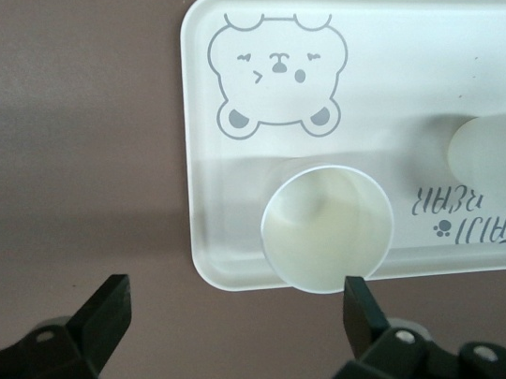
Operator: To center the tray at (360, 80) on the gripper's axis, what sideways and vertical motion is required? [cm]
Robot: The gripper should go 8.6 centimetres right and 11.2 centimetres up.
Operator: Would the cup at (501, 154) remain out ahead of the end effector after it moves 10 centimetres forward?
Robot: No.
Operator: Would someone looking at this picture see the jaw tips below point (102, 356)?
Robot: No.
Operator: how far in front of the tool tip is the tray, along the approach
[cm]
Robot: 12.1 centimetres along the approach axis.
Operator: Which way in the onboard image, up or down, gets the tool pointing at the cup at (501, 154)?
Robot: Looks like up.
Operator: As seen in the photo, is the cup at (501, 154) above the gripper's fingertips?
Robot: Yes.
